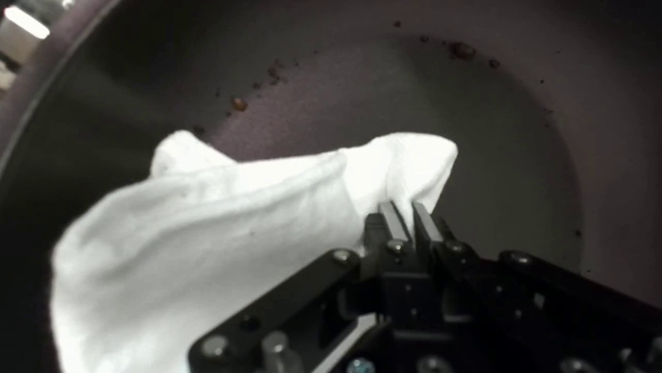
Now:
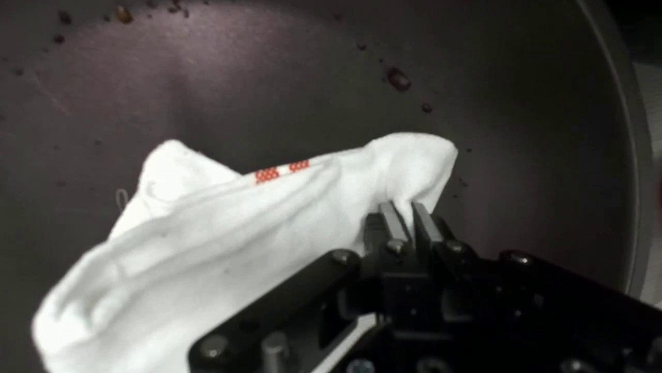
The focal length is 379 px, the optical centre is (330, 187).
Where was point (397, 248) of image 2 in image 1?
on the gripper
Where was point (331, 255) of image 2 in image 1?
on the gripper
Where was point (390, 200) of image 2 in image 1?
moved
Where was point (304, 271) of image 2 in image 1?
on the gripper
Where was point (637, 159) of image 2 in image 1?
out of view
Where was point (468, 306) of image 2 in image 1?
on the gripper
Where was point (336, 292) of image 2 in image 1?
on the gripper
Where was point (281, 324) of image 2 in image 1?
on the gripper
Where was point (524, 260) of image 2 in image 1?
on the gripper
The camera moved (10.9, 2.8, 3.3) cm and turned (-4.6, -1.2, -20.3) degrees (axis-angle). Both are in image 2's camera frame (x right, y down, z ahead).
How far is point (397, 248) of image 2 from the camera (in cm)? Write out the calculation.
Same point in image 1: it moves with the camera, so can't triangulate
Depth by eye ≈ 12.7 cm
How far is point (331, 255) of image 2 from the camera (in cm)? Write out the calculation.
Same point in image 1: it moves with the camera, so can't triangulate
Depth by eye ≈ 12.2 cm
